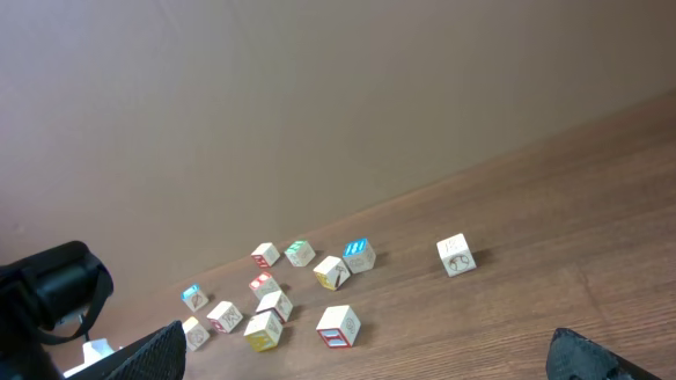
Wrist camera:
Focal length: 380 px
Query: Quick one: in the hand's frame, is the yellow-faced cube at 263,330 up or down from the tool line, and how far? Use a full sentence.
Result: The TCP, moving up or down in the tool frame to center on the yellow-faced cube at 263,330, needs to go 231 mm down.
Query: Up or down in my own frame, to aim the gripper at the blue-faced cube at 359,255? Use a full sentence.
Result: For pointing at the blue-faced cube at 359,255, the required vertical shift in the tool frame is down.
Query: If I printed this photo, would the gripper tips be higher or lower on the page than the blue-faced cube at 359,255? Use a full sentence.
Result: In the photo, the gripper tips appear lower than the blue-faced cube at 359,255.
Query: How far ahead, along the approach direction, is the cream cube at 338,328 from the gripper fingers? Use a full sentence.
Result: Ignoring sideways offset, the cream cube at 338,328 is ahead of the fingertips along the gripper's axis by 211 mm.
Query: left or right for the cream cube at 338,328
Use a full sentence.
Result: With the gripper as reference, the cream cube at 338,328 sits to the left.
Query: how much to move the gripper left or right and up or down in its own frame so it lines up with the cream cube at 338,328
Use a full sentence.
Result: In the gripper's own frame, pointing the fingers straight at the cream cube at 338,328 calls for a shift of 29 mm left and 187 mm down.
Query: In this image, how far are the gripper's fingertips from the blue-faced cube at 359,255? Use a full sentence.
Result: The distance separating the blue-faced cube at 359,255 from the fingertips is 380 mm.
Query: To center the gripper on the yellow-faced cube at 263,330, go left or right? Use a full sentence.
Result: Aligning the TCP with the yellow-faced cube at 263,330 requires a shift to the left.
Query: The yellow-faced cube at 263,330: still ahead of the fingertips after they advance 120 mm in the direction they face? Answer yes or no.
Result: yes
